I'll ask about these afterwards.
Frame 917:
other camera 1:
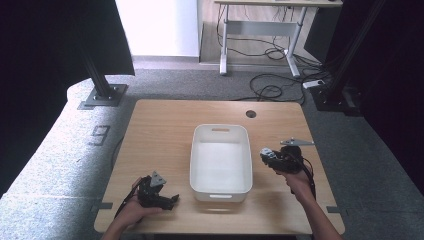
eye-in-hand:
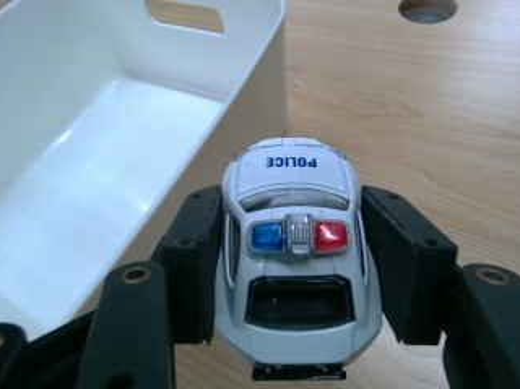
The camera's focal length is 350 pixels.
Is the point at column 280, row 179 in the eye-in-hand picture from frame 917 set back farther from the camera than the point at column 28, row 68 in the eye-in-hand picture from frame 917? No
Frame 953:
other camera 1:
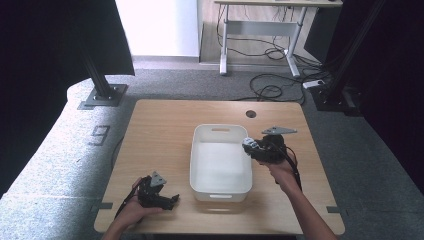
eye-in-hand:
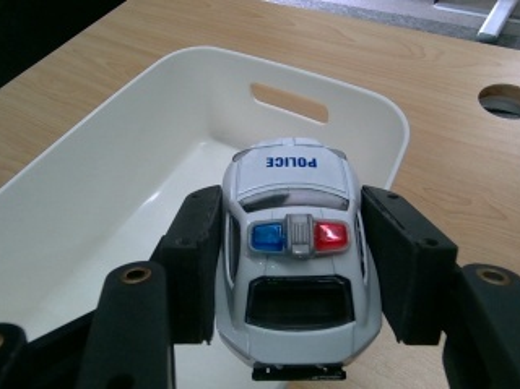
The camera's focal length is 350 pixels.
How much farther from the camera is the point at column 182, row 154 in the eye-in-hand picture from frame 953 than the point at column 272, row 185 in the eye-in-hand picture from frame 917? 239 millimeters
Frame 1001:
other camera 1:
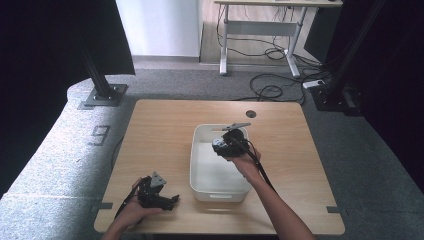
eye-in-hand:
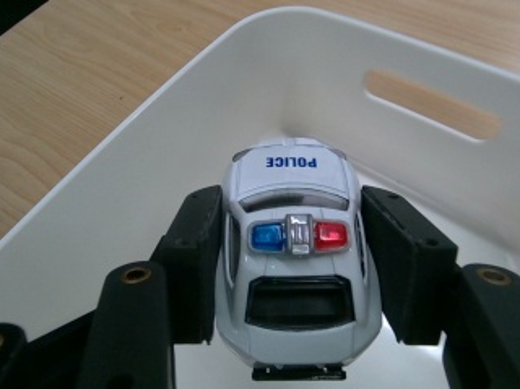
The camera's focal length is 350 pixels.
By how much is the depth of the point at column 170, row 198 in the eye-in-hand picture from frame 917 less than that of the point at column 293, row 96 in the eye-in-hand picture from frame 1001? 85 millimeters
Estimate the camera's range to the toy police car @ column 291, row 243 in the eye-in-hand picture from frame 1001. 82 millimeters
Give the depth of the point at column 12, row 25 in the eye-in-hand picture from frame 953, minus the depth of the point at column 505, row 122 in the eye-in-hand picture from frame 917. 696 millimeters
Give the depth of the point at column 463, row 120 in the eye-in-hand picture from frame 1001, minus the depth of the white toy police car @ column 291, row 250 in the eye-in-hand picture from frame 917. 166 millimeters
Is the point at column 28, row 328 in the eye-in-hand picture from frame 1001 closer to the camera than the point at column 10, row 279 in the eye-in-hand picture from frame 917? Yes
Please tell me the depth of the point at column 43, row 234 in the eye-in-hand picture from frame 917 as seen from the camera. 253 millimeters
